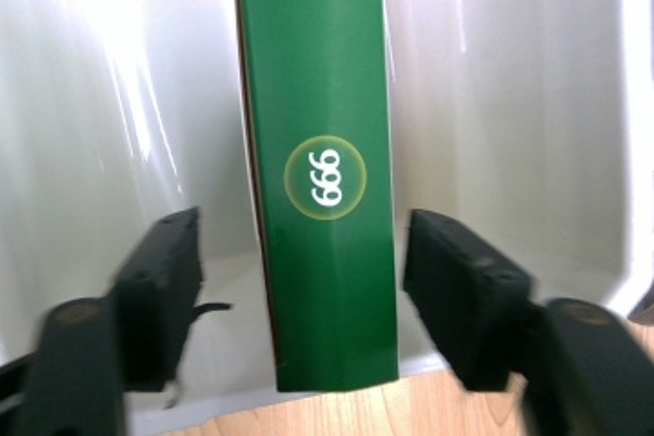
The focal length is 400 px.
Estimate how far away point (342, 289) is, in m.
0.099
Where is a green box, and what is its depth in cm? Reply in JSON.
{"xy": [311, 40], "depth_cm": 7.2}
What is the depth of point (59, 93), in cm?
19.9
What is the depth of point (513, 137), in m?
0.139
